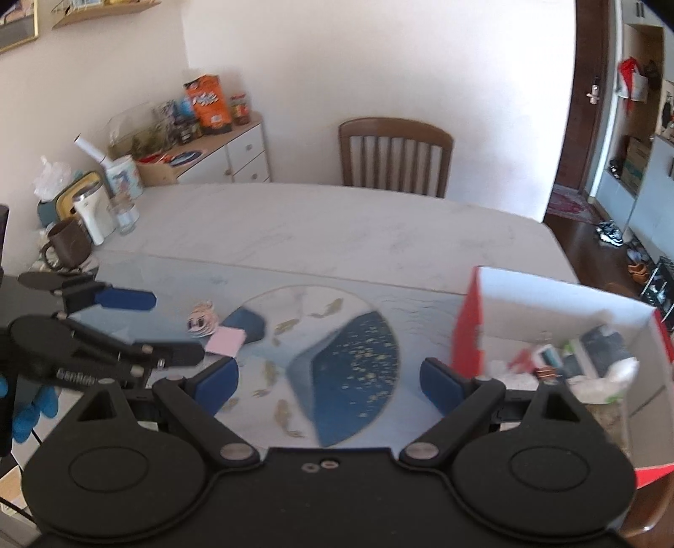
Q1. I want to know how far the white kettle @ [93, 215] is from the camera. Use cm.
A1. 56.5 cm.

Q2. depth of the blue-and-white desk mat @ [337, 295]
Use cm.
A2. 44.7 cm.

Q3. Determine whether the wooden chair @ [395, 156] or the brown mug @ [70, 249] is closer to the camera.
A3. The brown mug.

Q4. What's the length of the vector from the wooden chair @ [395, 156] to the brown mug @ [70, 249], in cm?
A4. 116.4 cm.

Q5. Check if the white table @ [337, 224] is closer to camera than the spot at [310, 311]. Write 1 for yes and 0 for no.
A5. 0

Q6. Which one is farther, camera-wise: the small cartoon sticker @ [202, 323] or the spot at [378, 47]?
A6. The spot at [378, 47].

